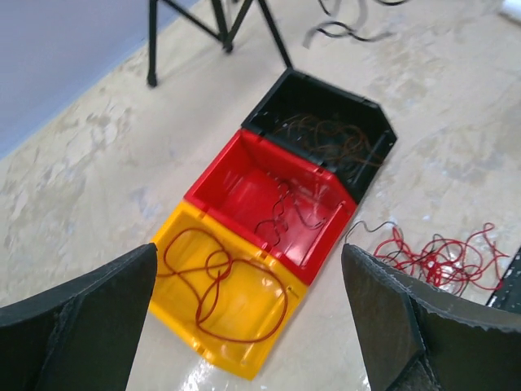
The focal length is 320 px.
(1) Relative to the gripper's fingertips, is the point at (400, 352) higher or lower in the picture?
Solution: The point at (400, 352) is lower in the picture.
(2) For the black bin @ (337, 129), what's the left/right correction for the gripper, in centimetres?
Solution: It's 11.8 centimetres to the right.
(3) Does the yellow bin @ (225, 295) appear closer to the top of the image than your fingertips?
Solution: Nope.
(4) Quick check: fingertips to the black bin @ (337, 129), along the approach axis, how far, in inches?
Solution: That'd be 12.3 inches.
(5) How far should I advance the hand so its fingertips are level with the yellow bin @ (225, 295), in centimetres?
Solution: 9.8 centimetres or so.
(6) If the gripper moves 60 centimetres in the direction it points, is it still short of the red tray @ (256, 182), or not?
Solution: nope
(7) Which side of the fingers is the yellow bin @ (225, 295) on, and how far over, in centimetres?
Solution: It comes to 4.3 centimetres to the left.
